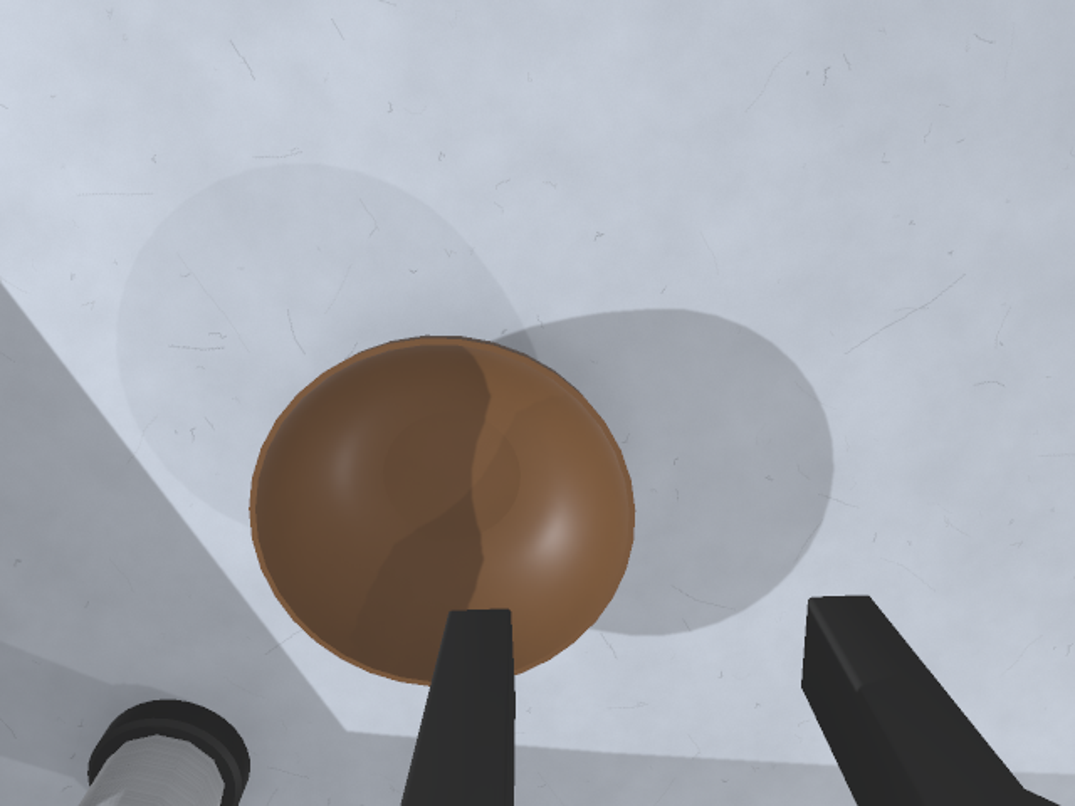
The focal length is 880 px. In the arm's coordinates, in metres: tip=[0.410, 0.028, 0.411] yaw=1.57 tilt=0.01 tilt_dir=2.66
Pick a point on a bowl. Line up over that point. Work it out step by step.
Bowl: pixel (440, 504)
Spot straight below the gripper: (553, 247)
Gap right in the image ≈ -0.067 m
Gap up in the image ≈ -0.137 m
Image right, in the arm's axes = (cos(yaw), sin(yaw)) = (cos(1.57), sin(1.57)) = (0.001, 1.000)
Image up, in the arm's axes = (-sin(yaw), cos(yaw)) = (-1.000, 0.001)
Move = gap right · image right + gap up · image up = -0.067 · (0.001, 1.000) + (-0.137) · (-1.000, 0.001) = (0.137, -0.067) m
Target = tip + move = (0.410, 0.028) + (0.137, -0.067) = (0.547, -0.039) m
Length of the move = √(0.137² + (-0.067)²) = 0.153 m
Lined up before moving (within 0.02 m)? 0.153 ≥ 0.02, so no
